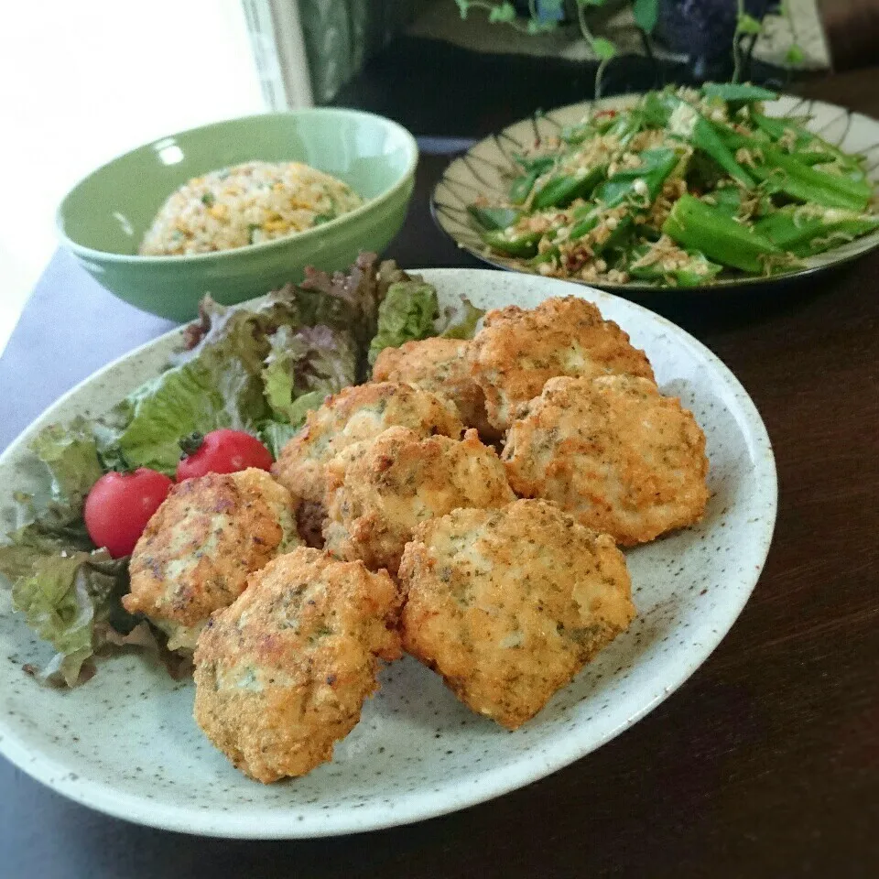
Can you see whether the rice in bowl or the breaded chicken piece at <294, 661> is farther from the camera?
the rice in bowl
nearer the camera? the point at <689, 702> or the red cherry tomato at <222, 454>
the point at <689, 702>
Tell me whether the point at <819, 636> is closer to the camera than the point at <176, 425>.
yes
